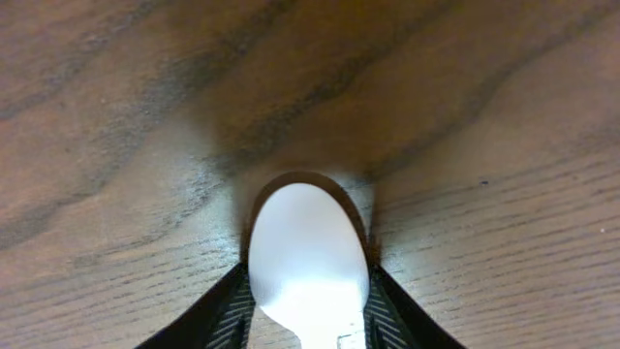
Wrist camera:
Estimate the distance from the camera to the spoon bowl seen at (309, 246).
(1) 157 mm
(2) 83 mm
(2)
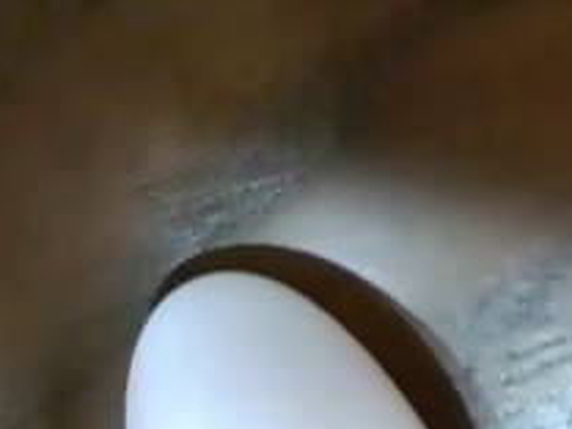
Estimate the distance from the camera to point (394, 114).
(1) 53 mm
(2) 75 mm
(3) 38 mm
(2)
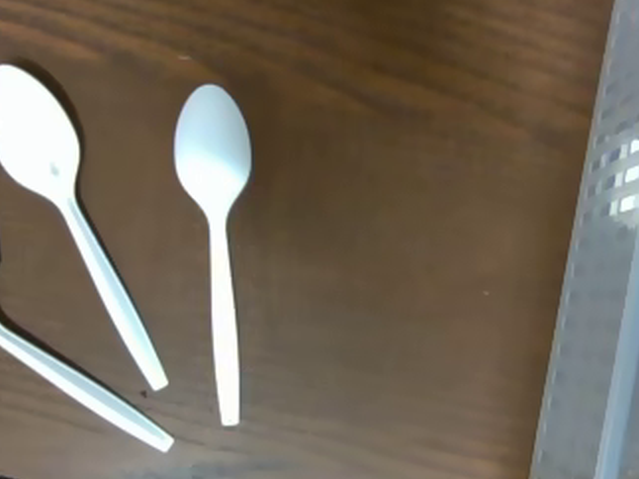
Estimate the distance from the camera to point (218, 38).
(1) 111 mm
(2) 64 mm
(3) 192 mm
(4) 332 mm
(4)
